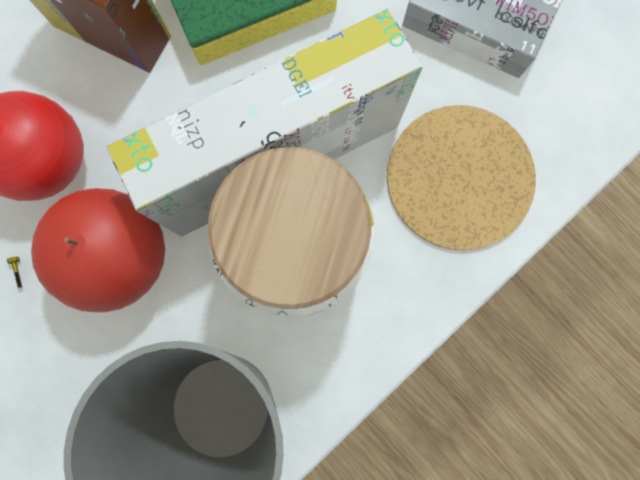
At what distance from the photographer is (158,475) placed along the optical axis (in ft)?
0.894

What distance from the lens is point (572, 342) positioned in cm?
99.0

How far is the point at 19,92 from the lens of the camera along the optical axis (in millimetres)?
304

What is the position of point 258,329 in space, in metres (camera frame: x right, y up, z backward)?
(-0.038, -0.055, -0.332)

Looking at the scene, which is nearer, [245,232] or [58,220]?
[245,232]

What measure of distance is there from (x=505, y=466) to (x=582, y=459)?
0.456ft

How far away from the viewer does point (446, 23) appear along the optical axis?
13.18 inches

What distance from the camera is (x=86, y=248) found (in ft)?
0.898

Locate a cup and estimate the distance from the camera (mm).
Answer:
[175, 419], 321 mm

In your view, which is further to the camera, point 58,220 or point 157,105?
point 157,105

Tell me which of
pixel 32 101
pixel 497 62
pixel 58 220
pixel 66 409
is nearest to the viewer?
pixel 58 220

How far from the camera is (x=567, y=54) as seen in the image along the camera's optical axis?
0.358 meters

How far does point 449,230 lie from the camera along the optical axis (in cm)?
33.7

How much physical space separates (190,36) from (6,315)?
0.676ft

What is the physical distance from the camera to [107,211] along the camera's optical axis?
0.282 metres

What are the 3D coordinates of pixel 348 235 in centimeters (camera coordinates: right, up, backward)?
(1.3, 0.2, -24.5)

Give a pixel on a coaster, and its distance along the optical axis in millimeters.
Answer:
(461,177), 342 millimeters

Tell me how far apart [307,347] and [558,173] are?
0.195 m

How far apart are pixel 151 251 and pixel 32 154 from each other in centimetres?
8.4
